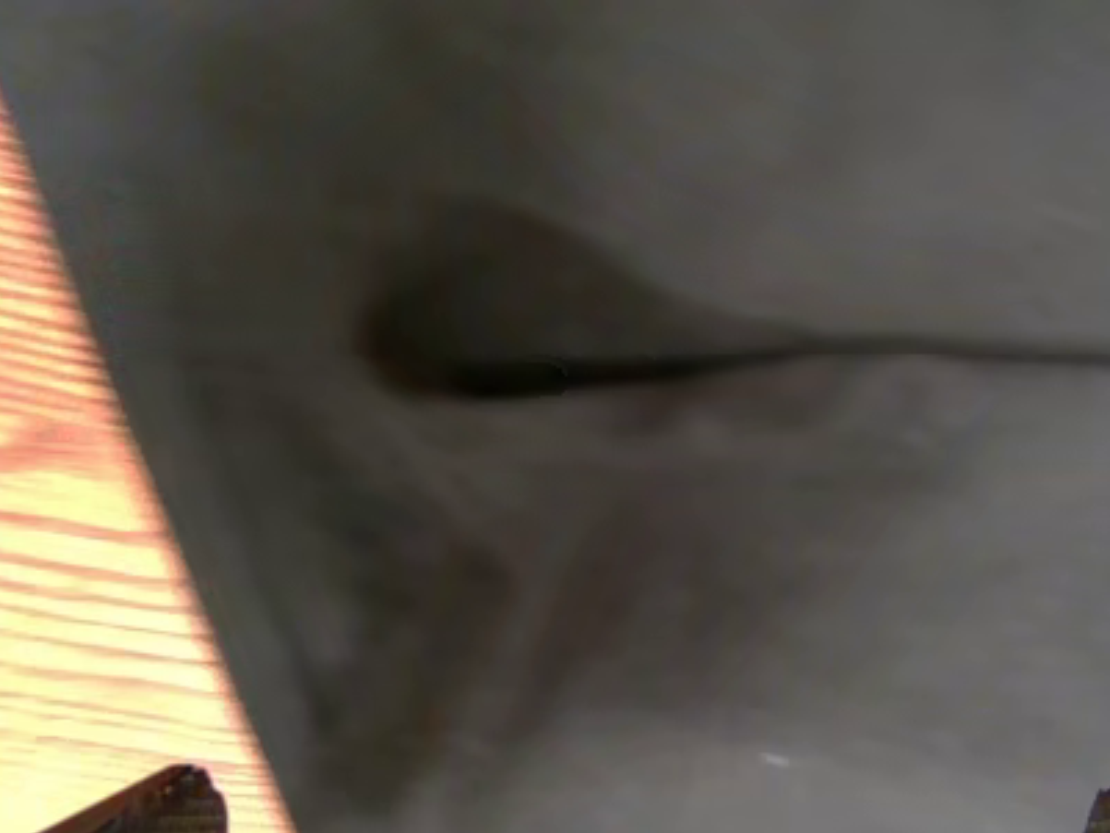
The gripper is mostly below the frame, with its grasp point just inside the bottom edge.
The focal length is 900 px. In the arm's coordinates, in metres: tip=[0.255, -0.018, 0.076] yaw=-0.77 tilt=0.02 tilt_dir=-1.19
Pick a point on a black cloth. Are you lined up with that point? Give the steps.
Black cloth: pixel (715, 648)
Going straight down, the gripper lands at: (647, 474)
Gap right in the image ≈ 0.015 m
Gap up in the image ≈ -0.041 m
Image right, in the arm's axes = (cos(yaw), sin(yaw)) = (cos(-0.77), sin(-0.77)) = (0.718, -0.696)
Image up, in the arm's axes = (-sin(yaw), cos(yaw)) = (0.696, 0.718)
Move = gap right × image right + gap up × image up = 0.015 × (0.718, -0.696) + (-0.041) × (0.696, 0.718) = (-0.018, -0.040) m
Target = tip + move = (0.255, -0.018) + (-0.018, -0.040) = (0.237, -0.058) m
Length of the move = √((-0.018)² + (-0.040)²) = 0.044 m
Lined up (within 0.02 m)? 0.044 ≥ 0.02, so no
